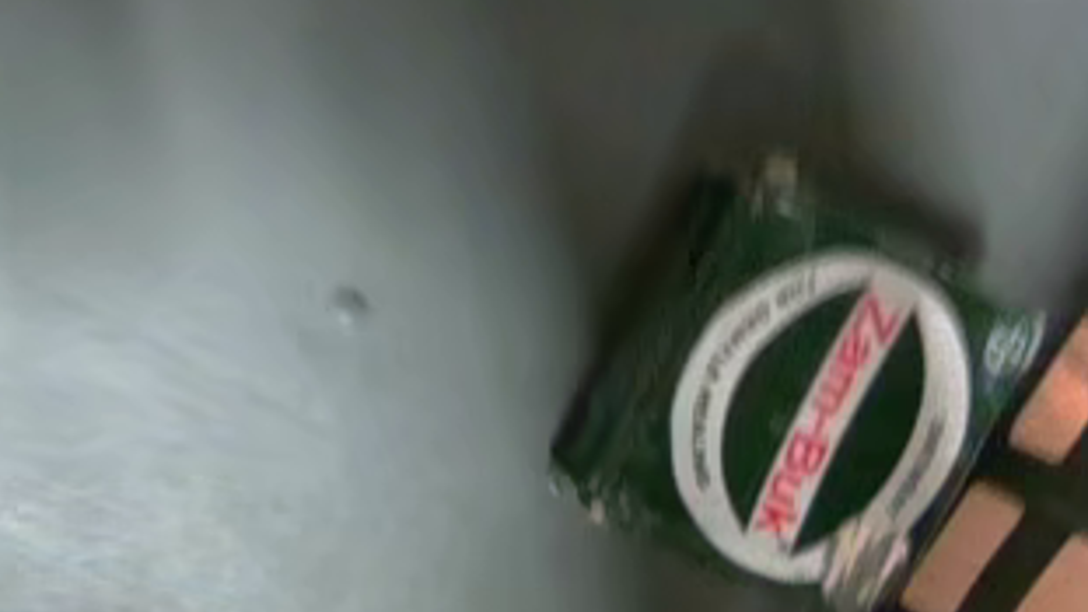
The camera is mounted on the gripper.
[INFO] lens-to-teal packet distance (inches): 7
